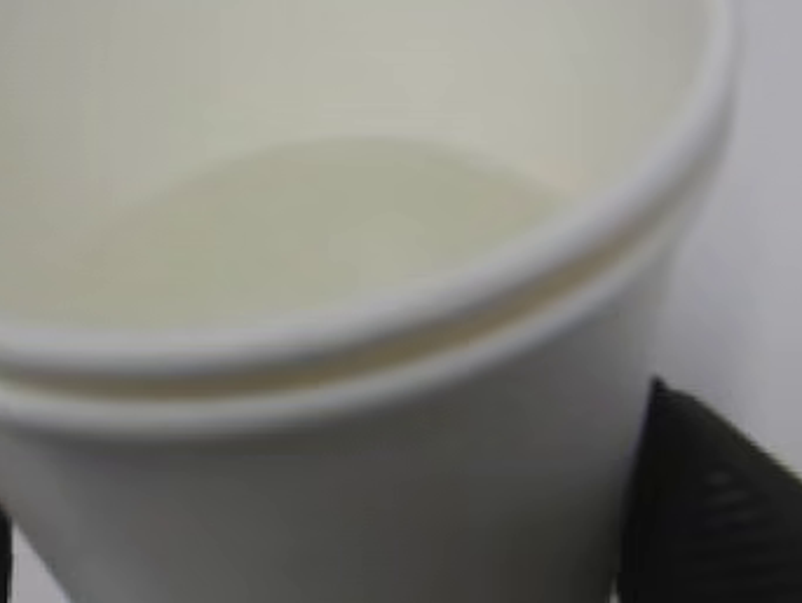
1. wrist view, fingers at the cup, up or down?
up
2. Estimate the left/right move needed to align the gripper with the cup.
right 0.8 cm
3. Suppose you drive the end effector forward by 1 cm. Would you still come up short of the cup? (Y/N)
Y
